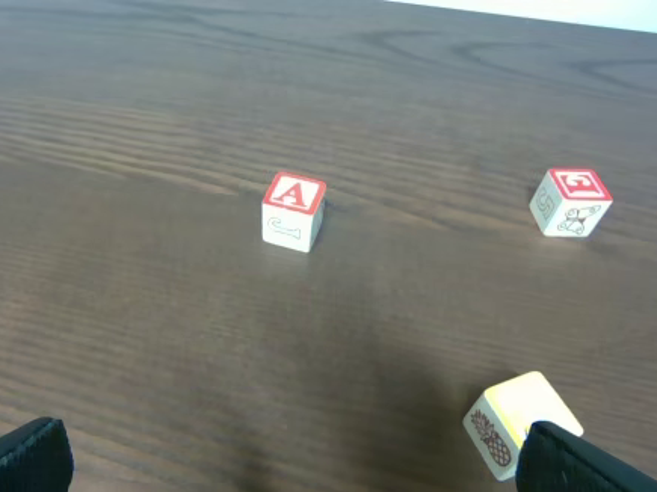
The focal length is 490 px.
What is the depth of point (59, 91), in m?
0.390
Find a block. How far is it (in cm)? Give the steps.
Pixel: (520, 402)
Endpoints: (476, 447), (558, 397)
Apparent size = √((558 - 476)² + (447 - 397)²) = 96 px
Real size ≈ 4.1 cm
Distance = focal length × real size / apparent size = 490 × 4.1 / 96 = 20.9 cm
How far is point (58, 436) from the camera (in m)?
0.092
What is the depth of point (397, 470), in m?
0.211
